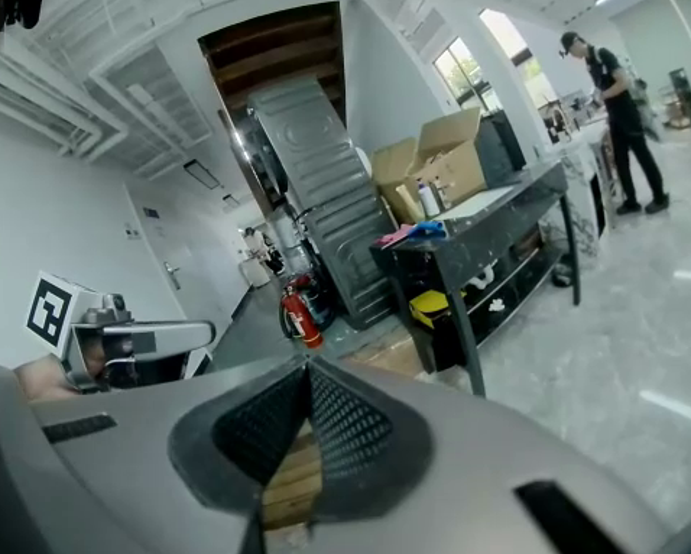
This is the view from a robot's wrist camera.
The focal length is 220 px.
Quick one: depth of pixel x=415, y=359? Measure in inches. around 50.2in
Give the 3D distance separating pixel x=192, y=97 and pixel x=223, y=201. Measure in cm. around 300.6cm
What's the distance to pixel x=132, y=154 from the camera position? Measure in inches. around 57.8in
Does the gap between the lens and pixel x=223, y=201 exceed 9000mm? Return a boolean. false
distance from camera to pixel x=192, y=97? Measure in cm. around 122.4cm
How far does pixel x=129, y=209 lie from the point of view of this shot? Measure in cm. around 141.2cm
